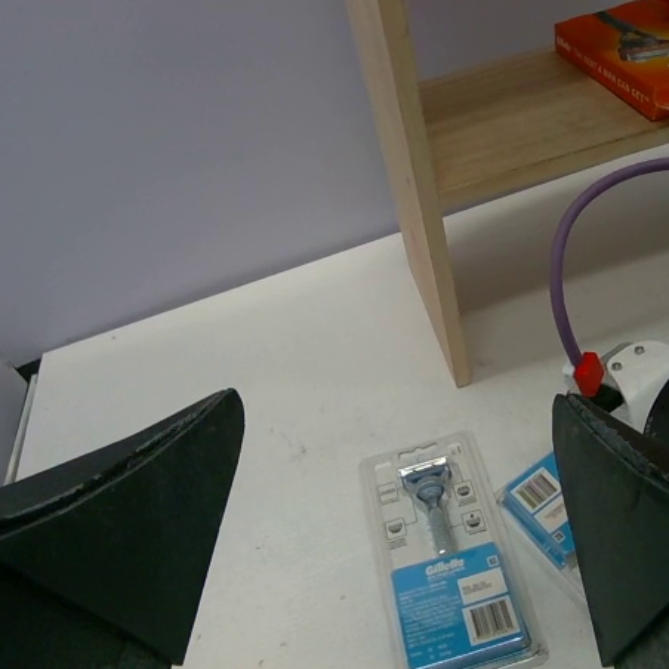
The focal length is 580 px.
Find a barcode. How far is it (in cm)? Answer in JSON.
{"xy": [489, 620], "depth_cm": 39.0}
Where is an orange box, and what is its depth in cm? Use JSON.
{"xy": [666, 58], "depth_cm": 44.5}
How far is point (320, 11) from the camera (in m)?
0.560
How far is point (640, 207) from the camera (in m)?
0.701
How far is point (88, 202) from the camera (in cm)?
61.1
